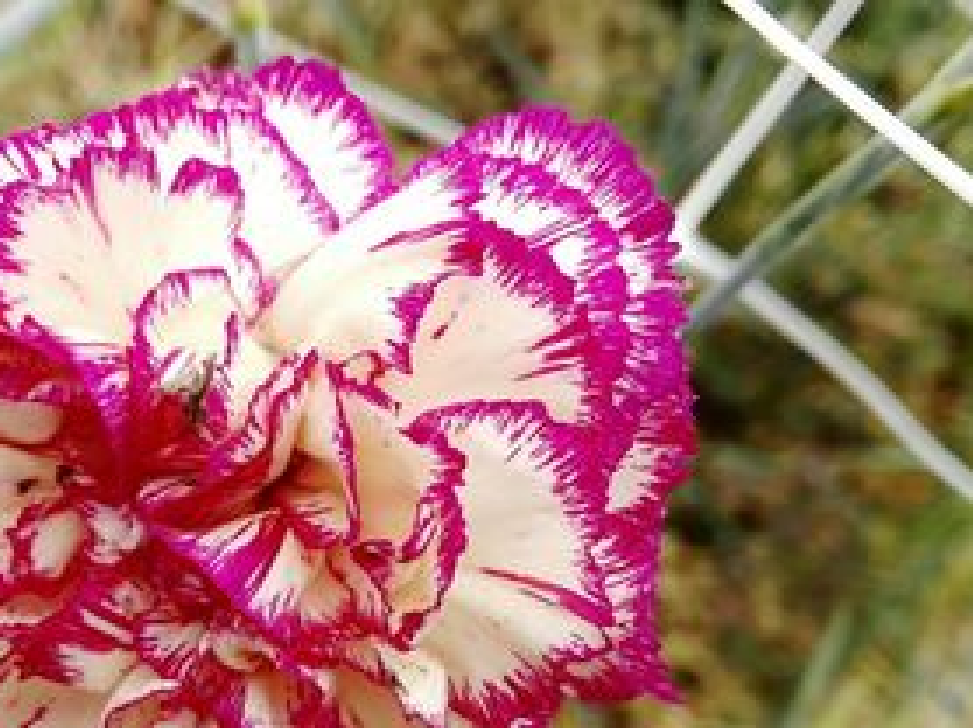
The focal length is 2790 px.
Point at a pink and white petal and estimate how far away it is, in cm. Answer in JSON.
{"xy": [519, 561], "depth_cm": 21.5}
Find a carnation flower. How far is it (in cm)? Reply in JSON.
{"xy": [253, 467], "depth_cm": 21.5}
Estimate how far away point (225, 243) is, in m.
0.216
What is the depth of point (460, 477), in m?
0.208
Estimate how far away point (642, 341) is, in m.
0.217
